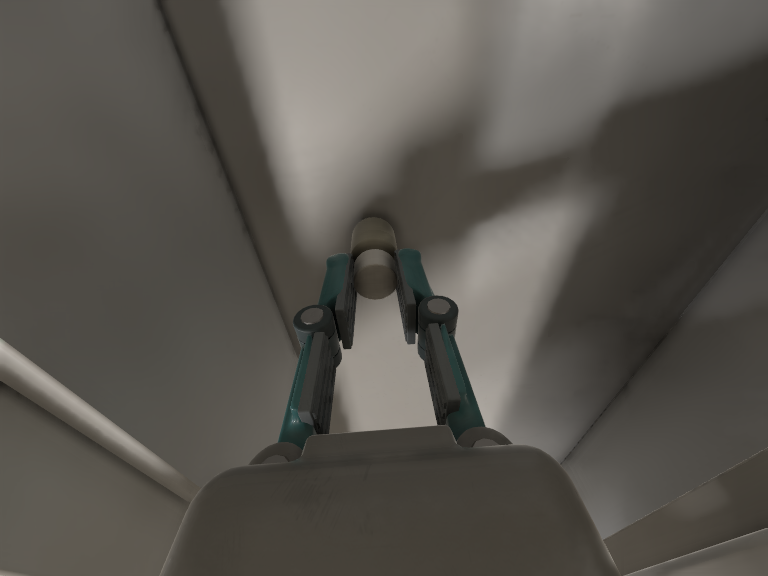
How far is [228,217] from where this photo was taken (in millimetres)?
158

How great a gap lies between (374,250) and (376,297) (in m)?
0.024

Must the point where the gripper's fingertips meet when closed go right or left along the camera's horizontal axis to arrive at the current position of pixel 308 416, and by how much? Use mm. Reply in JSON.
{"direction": "left", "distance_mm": 17}

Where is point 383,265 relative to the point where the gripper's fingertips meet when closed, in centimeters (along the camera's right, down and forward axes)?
(0.4, -1.0, -0.5)

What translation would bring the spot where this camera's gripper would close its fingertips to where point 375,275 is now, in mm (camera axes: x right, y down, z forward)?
(0, -6, -2)

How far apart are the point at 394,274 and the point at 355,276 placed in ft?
0.063

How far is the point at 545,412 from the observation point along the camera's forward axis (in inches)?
13.56

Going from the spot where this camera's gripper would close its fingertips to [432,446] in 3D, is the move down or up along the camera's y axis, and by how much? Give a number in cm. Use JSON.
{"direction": "down", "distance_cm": 3.3}

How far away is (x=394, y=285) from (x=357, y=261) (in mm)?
23

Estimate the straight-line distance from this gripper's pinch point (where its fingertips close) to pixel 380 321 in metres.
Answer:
0.103

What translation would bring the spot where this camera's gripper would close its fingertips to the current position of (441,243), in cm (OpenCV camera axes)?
(4.5, -3.1, 5.6)

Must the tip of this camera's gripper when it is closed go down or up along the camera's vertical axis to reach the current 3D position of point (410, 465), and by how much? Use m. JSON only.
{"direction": "down", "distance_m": 0.033}

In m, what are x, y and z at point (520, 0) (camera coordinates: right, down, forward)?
(0.060, -0.127, 0.121)

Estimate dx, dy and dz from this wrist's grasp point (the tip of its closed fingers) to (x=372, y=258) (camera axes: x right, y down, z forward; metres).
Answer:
(-0.002, -0.014, -0.002)

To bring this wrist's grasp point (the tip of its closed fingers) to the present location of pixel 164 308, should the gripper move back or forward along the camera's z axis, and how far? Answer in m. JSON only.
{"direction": "back", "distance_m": 0.029}

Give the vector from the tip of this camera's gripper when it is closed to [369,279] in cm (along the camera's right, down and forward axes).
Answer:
(-0.3, -0.4, -0.1)

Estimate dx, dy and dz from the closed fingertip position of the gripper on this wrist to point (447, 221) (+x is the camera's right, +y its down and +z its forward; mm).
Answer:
(46, -44, 46)

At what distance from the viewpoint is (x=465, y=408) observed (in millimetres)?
77

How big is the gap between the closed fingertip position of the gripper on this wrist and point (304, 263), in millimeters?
82

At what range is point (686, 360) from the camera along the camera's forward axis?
0.247m
